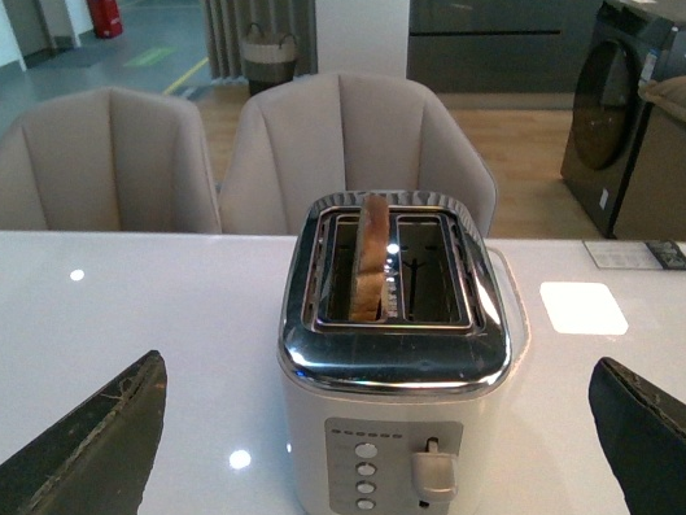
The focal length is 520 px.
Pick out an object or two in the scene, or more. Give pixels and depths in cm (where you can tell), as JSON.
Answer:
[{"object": "toaster", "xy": [394, 382], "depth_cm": 30.0}, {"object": "dark appliance", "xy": [603, 103]}, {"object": "bread", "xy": [372, 257], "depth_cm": 36.4}]

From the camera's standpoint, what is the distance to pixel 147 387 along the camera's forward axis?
0.089 meters

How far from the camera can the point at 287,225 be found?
0.947 meters

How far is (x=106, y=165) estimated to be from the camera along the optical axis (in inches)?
36.65

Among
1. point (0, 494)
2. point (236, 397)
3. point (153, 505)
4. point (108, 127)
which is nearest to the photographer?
point (0, 494)

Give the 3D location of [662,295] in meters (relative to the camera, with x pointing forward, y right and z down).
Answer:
(0.671, 0.414, 0.049)

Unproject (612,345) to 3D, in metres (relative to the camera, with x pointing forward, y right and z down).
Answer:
(0.595, 0.310, 0.102)

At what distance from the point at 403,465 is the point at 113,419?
282 millimetres

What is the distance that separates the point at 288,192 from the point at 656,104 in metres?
1.476

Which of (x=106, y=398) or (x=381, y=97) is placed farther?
(x=381, y=97)

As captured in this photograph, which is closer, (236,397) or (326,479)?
(326,479)

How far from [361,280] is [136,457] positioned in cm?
27.7

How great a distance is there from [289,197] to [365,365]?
664 millimetres

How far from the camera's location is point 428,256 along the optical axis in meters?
0.478

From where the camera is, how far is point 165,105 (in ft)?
2.914

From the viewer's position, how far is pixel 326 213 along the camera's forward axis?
1.531 ft

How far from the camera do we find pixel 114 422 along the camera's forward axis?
78 mm

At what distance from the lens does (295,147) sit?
929mm
